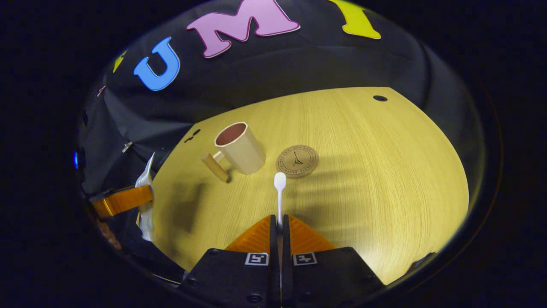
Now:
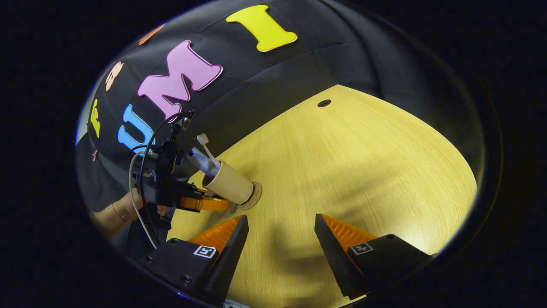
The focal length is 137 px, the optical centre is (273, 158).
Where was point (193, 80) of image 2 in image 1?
[261, 25]
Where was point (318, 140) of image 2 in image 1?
[381, 127]
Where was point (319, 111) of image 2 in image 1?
[376, 102]
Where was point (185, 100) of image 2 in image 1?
[240, 40]
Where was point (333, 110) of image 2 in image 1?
[389, 107]
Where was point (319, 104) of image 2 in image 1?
[374, 96]
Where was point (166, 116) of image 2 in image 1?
[207, 51]
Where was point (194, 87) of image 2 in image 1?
[258, 31]
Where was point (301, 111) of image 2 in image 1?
[357, 95]
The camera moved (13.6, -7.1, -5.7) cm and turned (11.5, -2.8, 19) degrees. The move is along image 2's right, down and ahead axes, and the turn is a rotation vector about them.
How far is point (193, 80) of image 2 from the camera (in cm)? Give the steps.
In image 1: (261, 25)
Lens distortion: too large to triangulate
Depth ≈ 40.2 cm
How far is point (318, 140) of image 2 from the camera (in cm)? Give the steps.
In image 1: (381, 127)
Lens distortion: too large to triangulate
Depth ≈ 32.4 cm
